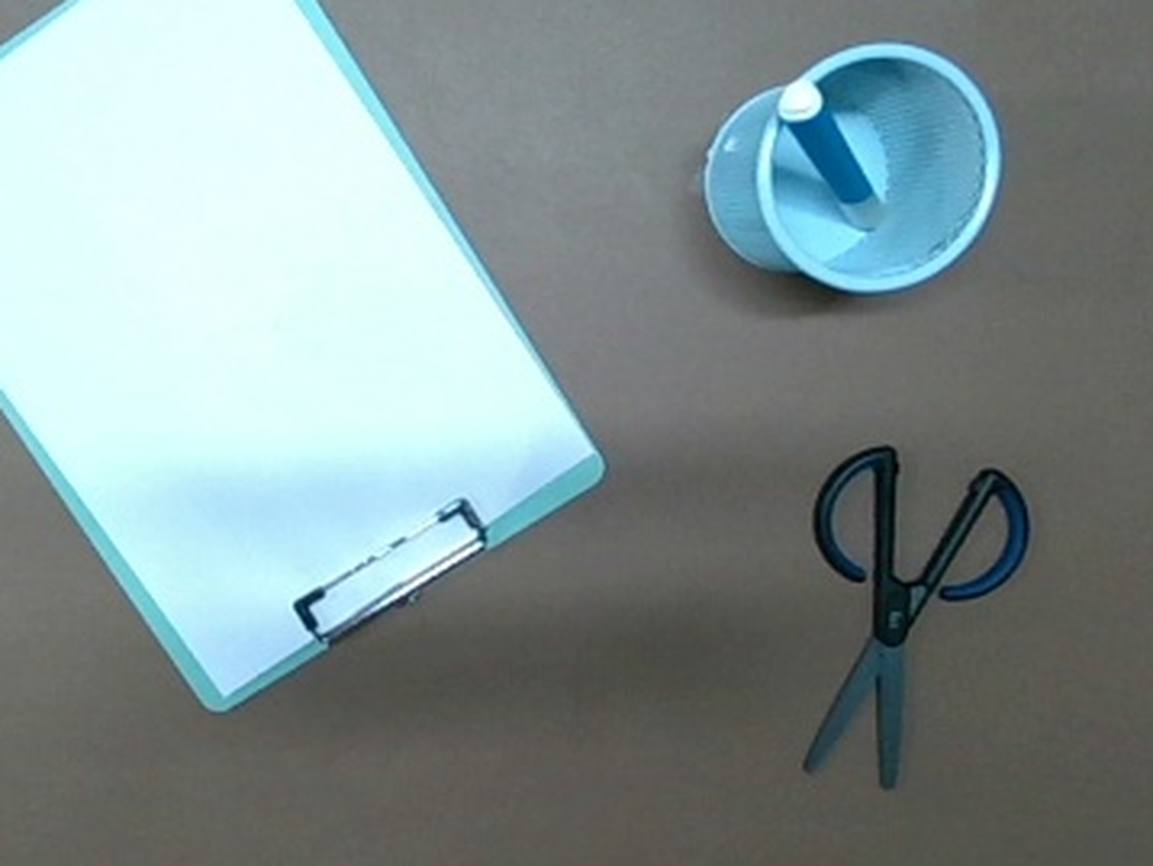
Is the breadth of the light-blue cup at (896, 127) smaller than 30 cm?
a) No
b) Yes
b

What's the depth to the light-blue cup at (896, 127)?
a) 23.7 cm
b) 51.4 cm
b

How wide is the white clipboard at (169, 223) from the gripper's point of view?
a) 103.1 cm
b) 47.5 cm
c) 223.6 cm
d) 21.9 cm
d

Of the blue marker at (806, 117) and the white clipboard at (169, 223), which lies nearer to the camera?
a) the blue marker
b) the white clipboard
a

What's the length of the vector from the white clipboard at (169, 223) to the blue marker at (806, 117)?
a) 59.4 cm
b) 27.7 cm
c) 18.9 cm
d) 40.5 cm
b

